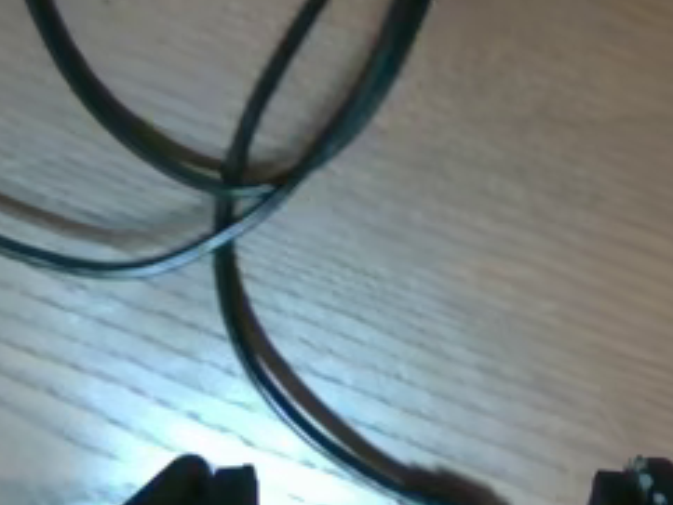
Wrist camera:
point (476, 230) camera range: 233 mm.
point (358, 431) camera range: 247 mm.
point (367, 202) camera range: 231 mm.
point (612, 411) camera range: 245 mm.
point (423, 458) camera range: 249 mm.
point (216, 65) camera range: 223 mm.
